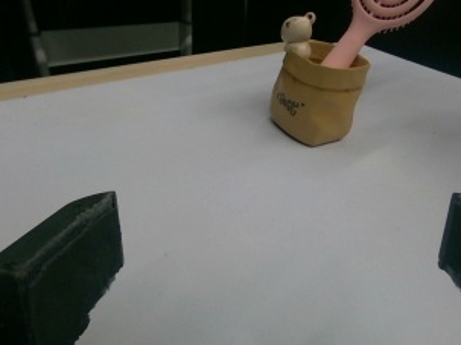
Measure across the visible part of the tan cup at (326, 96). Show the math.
Physical size ≈ 7.6 cm
Opposite edges: (277, 80), (353, 106)
Size in pixels = √((353 - 277)² + (106 - 80)²) = 80 px
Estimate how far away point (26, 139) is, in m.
0.274
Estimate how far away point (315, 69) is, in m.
0.276
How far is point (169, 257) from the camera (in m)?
0.199
